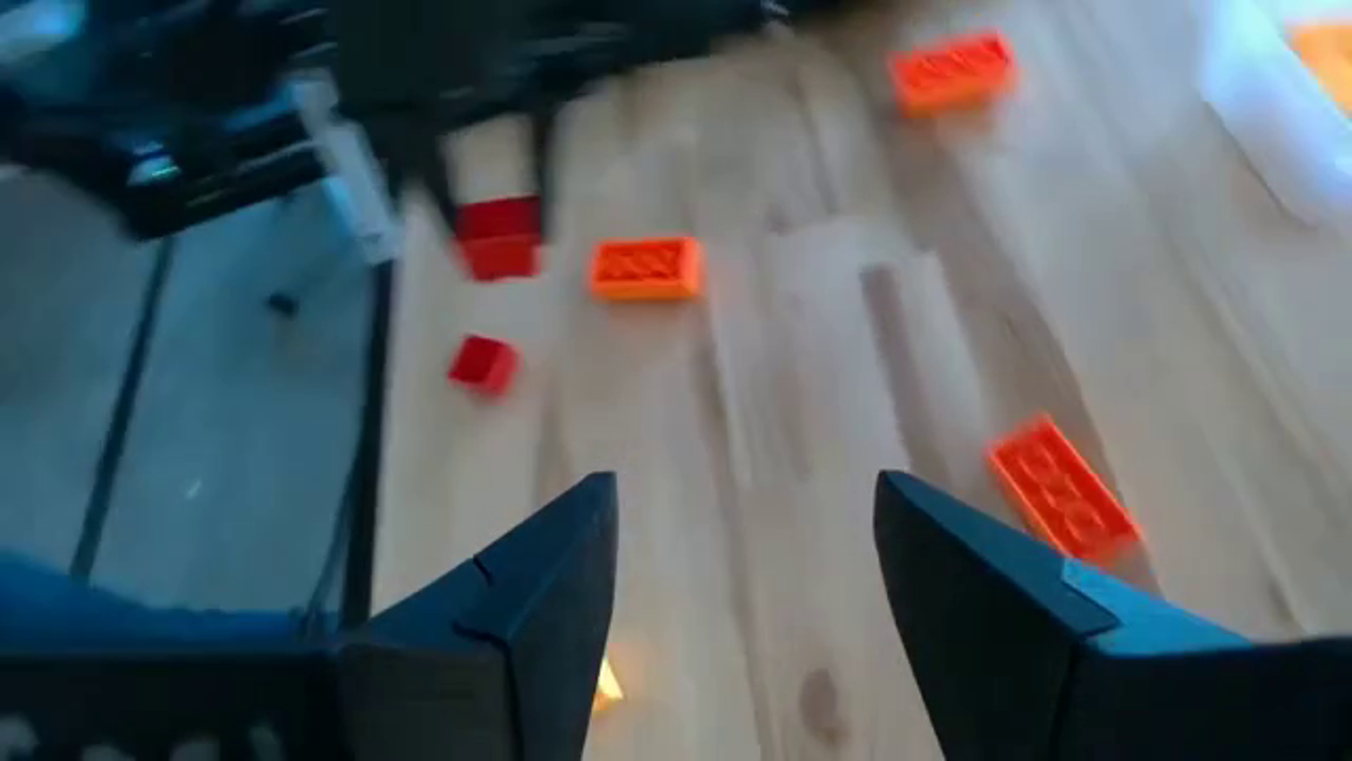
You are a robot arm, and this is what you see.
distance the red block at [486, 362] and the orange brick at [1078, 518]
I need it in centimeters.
Around 32.7 centimeters, point to point.
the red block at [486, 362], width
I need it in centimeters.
3.6 centimeters or so.
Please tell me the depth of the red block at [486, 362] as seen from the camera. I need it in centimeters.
42.0 centimeters or so.
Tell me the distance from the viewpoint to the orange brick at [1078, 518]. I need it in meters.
Somewhere near 0.296 meters.
